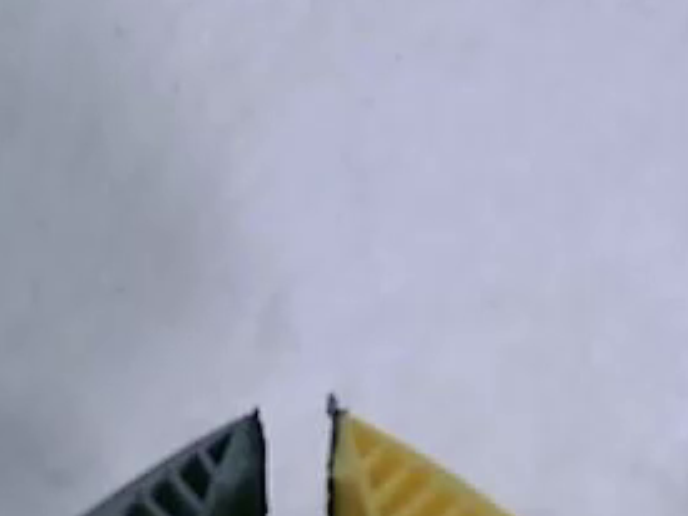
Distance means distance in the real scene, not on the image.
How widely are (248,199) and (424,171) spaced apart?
0.083 ft

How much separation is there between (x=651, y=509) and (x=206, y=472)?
0.246ft

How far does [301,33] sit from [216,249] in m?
0.033

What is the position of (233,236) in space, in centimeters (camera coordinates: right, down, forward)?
(-1.5, -0.3, 15.3)

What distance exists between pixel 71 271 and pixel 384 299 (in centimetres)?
4.3

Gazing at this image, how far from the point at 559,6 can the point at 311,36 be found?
38 mm

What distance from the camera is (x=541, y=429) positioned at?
0.526 ft

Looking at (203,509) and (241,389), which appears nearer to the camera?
(203,509)

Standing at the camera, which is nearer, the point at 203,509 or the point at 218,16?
the point at 203,509

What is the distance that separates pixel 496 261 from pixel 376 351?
2.2 centimetres

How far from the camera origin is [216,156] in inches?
6.06

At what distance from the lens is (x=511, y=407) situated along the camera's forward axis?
16.0 centimetres

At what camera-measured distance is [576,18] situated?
16.8cm

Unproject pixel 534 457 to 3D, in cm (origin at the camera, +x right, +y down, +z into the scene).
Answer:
(2.7, 2.8, 16.0)

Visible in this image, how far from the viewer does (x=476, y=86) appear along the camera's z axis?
16.3 cm

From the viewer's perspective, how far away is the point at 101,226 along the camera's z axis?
15.0 cm

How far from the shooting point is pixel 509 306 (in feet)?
0.528

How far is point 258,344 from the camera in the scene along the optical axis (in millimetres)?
153

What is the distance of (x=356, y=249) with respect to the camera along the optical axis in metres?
0.157

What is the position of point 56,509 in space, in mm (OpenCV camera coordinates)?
(-37, 32, 145)
